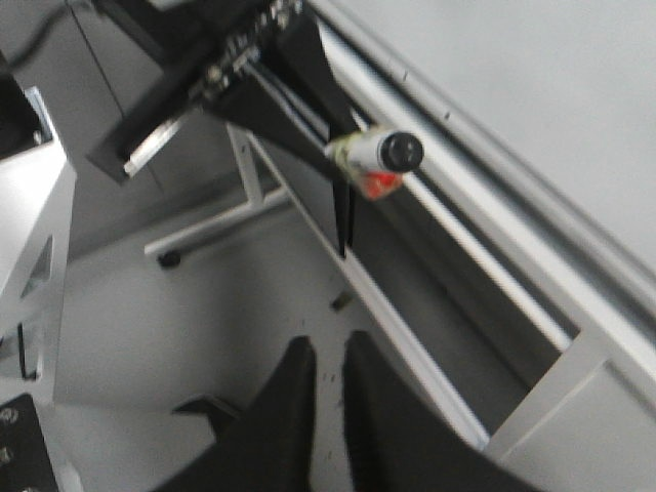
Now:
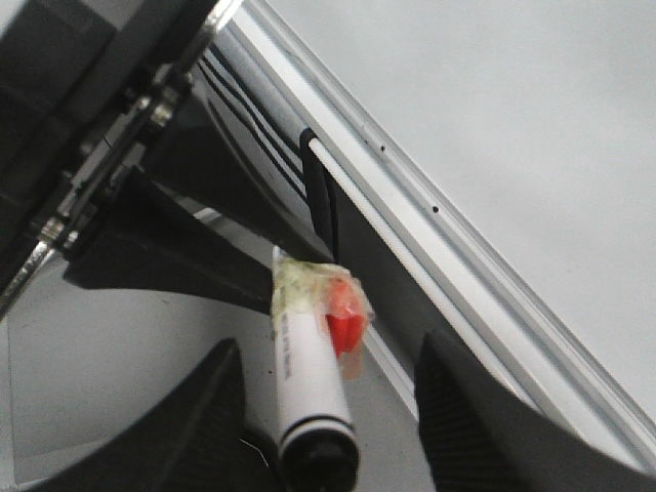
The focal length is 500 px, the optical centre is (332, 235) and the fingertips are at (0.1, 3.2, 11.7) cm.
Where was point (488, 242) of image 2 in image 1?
[489, 130]
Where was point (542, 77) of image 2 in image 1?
out of view
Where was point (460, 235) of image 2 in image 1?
[468, 131]
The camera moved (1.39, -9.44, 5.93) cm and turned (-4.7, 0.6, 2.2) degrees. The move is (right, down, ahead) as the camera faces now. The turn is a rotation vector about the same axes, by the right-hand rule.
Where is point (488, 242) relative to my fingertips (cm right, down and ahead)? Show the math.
Same point in image 1: (489, 130)
Lens distortion: small
Without the rotation = (489, 130) rotated by (4.7, -0.6, -2.2) degrees = (482, 81)
Parallax in y = 81 - 242 = -161 px
Pixels from centre = 81 - 235 = -154 px
Depth = (focal length × move down - pixels from centre × move ahead) / parallax = (500 × (-9.44) - (-154) × 5.93) / (-161) = (-4720 - (-913.22)) / (-161) = -3806.78 / (-161) = 23.6 cm
Right of the camera = (x - centre x) × depth / focal length = (488 - 332) × 23.6 / 500 = 7.4 cm
Down from the camera = (y - centre y) × depth / focal length = (242 - 235) × 23.6 / 500 = 0.3 cm
Offset = (right, down, depth) - fingertips = (7.4, 0.3, 23.6) - (0.1, 3.2, 11.7) = (7.3, -2.9, 11.9) cm
Between the fingers? no
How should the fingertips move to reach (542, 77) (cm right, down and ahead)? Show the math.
Same point in image 1: out of view, so can't triangulate
Depth by eye ≈ 16.0 cm
Right of the camera = (x - centre x) × depth / focal length = (542 - 332) × 16.0 / 500 = 6.7 cm
Down from the camera = (y - centre y) × depth / focal length = (77 - 235) × 16.0 / 500 = -5.1 cm
Offset = (right, down, depth) - fingertips = (6.7, -5.1, 16.0) - (0.1, 3.2, 11.7) = (6.6, -8.3, 4.3) cm
Between the fingers? no
